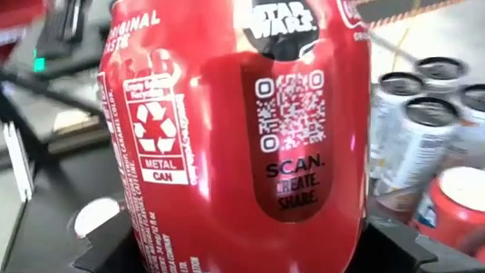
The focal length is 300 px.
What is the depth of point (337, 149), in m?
0.063
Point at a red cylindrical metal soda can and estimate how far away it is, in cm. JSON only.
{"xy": [235, 74], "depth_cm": 5.5}
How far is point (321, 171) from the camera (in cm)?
6.3
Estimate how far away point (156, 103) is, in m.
0.060
